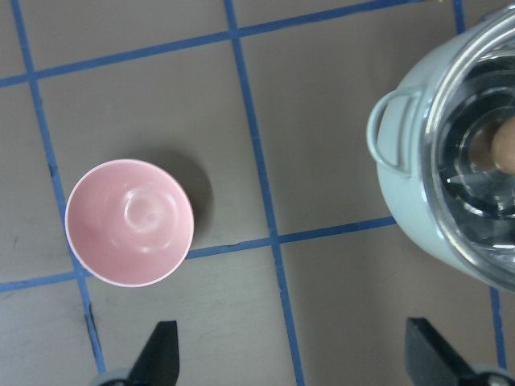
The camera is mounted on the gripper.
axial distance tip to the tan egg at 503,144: 189 mm
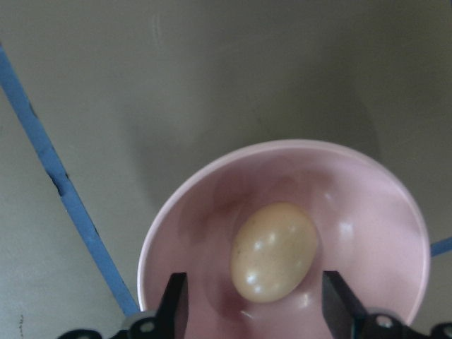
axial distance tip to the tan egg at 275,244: 15 mm
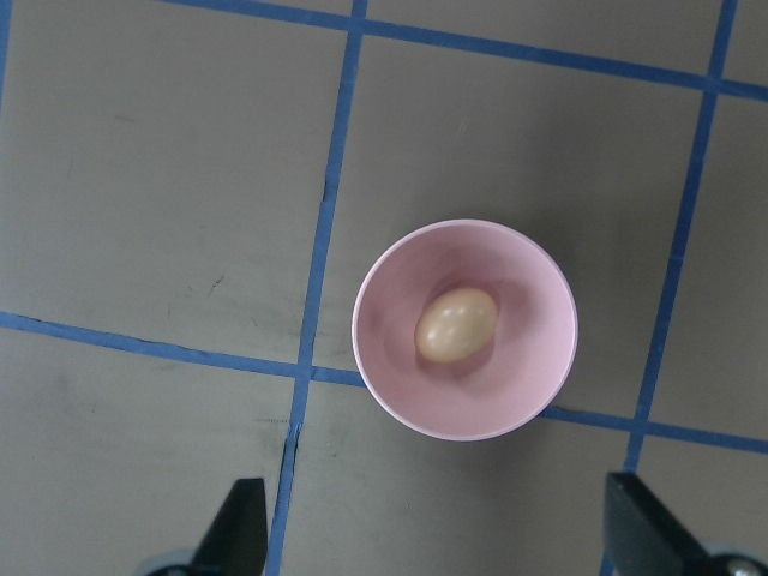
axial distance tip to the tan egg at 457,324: 200 mm
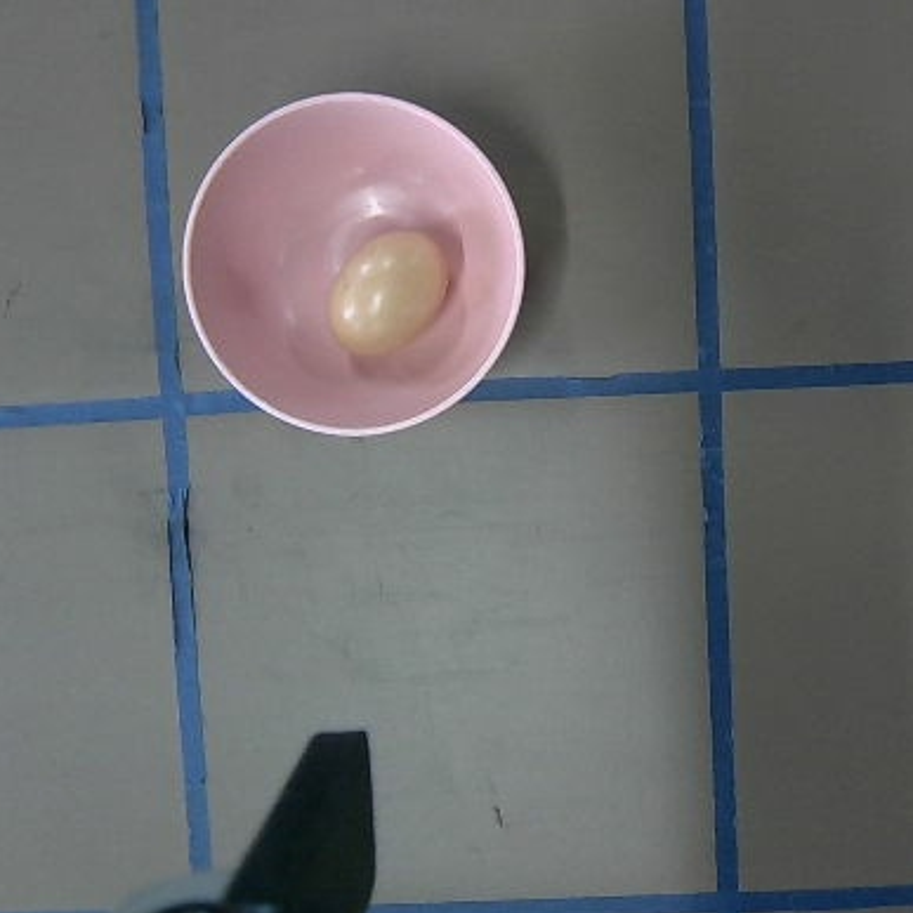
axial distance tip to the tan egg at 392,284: 308 mm
